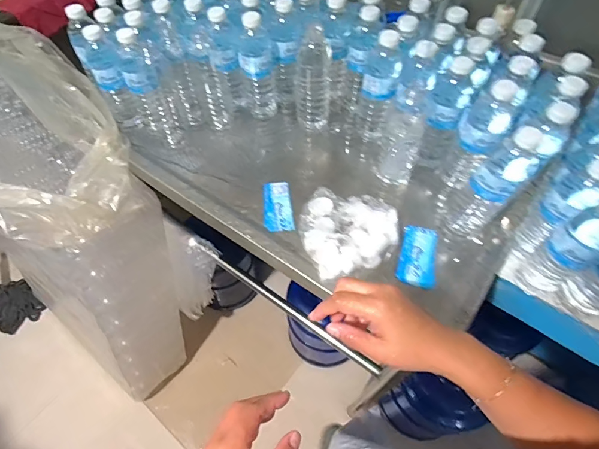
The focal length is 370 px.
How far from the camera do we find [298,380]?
1398mm

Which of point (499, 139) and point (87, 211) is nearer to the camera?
point (499, 139)

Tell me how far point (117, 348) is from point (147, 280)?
22.1 cm

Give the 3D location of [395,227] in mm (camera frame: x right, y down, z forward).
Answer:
(152, 5, 613)

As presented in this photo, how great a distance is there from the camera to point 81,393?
1.214m

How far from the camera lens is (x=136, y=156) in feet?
2.394

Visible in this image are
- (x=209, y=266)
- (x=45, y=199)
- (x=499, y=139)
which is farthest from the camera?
(x=209, y=266)

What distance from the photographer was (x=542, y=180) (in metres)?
0.670

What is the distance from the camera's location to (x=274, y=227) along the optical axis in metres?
0.646

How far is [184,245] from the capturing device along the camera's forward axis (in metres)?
0.968

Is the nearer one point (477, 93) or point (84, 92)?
point (477, 93)

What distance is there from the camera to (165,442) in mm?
1219

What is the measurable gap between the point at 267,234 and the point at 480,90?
0.405 meters

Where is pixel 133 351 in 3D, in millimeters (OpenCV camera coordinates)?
(-490, 374, 1073)

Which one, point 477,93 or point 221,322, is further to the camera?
point 221,322

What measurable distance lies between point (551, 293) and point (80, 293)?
2.899 ft

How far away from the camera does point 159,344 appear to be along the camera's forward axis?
3.739 feet

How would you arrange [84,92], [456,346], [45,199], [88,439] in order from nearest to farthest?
1. [456,346]
2. [45,199]
3. [84,92]
4. [88,439]

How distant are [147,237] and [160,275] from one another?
158 millimetres

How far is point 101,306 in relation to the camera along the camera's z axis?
0.843 m

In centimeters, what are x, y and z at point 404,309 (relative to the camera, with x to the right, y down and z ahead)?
(9.6, 7.9, 35.4)

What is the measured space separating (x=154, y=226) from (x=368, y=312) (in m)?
0.614

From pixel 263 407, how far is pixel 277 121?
2.048ft
